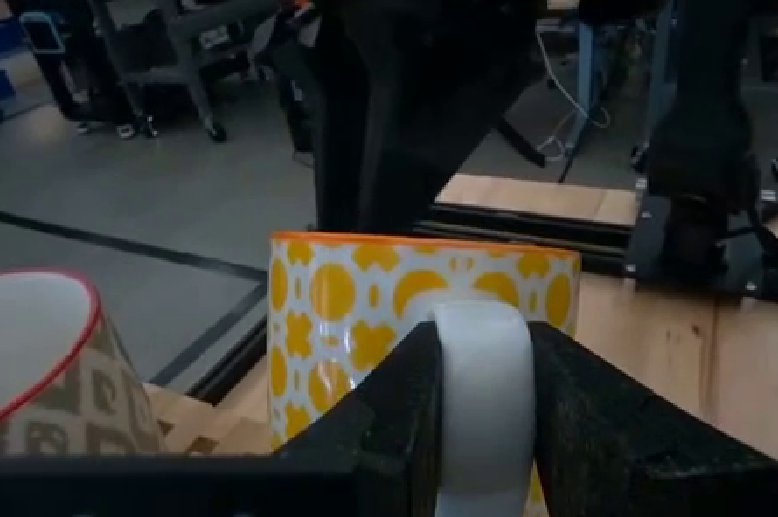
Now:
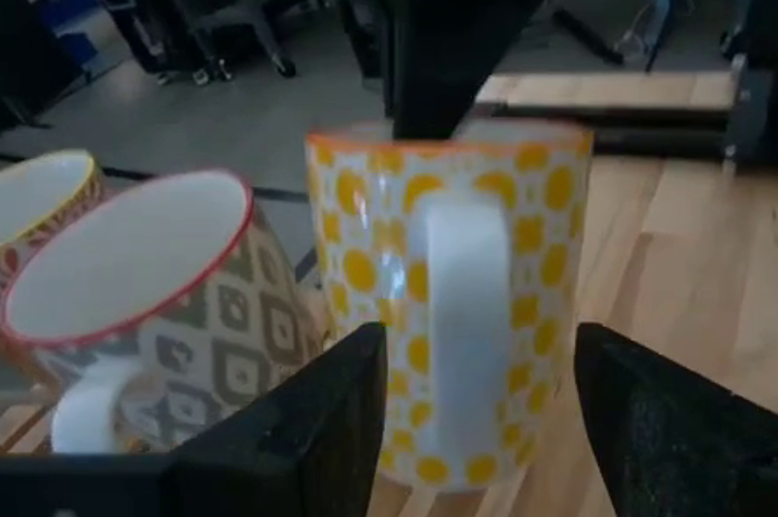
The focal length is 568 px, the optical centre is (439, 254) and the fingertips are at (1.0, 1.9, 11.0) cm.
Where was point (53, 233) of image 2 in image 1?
out of view
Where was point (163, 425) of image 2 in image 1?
out of view
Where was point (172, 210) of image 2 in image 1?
[1, 310]
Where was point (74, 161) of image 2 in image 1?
out of view
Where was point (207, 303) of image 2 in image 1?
[9, 440]
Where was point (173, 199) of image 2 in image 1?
[4, 299]
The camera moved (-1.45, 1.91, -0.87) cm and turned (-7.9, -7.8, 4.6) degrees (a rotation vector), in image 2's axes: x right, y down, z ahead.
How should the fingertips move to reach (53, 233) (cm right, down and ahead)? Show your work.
Match in image 1: out of view, so can't triangulate
Estimated depth ≈ 21.4 cm
Right of the camera ≈ -14.7 cm
Down from the camera ≈ -0.8 cm
From the fingertips = (right, down, depth) − fingertips = (-14.7, -0.8, 21.4) − (1.0, 1.9, 11.0) = (-15.7, -2.7, 10.4) cm
Is that point where the fingertips would close? no
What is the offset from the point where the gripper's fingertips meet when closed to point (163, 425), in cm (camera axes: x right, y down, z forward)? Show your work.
Match in image 1: out of view, so can't triangulate
Estimated depth ≈ 17.9 cm
Right of the camera = (x − centre x) × depth / focal length = (163 − 439) × 17.9 / 568 = -8.7 cm
Down from the camera = (y − centre y) × depth / focal length = (425 − 254) × 17.9 / 568 = 5.4 cm
From the fingertips = (right, down, depth) − fingertips = (-8.7, 5.4, 17.9) − (1.0, 1.9, 11.0) = (-9.7, 3.5, 6.9) cm
Is that point where the fingertips would close? no
